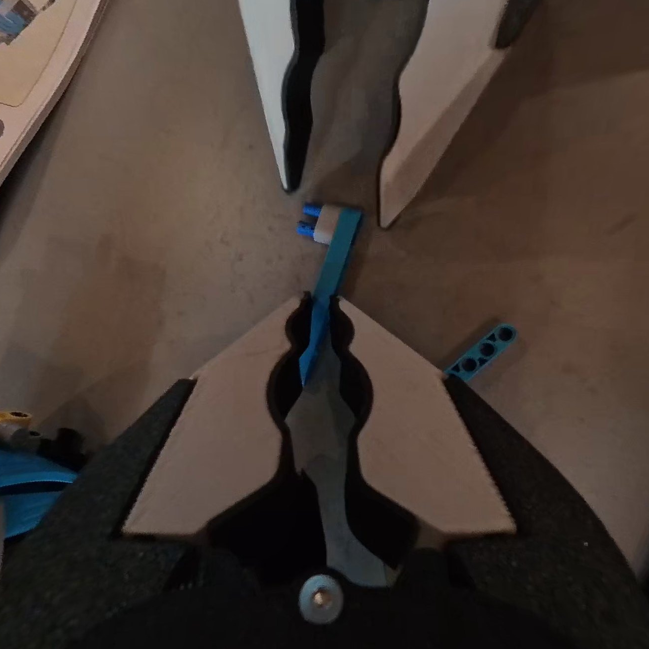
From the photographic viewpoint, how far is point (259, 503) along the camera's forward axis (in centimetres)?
6.6

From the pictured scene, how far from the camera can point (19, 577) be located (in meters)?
0.056

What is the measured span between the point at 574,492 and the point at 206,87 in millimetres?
207

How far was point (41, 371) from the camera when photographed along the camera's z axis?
0.182m

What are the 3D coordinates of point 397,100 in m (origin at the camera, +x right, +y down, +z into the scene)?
(0.021, -0.063, 0.117)

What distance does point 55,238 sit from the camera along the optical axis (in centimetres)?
19.3

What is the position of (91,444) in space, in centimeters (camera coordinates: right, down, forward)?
(-10.0, 5.2, 17.1)

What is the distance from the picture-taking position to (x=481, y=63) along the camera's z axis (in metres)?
0.102

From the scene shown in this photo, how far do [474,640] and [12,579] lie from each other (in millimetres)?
63

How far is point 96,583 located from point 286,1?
0.141 m

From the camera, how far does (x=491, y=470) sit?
7.2 cm

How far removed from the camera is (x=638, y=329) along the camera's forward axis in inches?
5.30

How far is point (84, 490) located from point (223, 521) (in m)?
0.026

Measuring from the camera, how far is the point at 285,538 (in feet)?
0.481

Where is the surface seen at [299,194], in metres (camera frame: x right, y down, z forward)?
(-0.010, -0.054, 0.170)

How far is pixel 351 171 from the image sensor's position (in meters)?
0.167
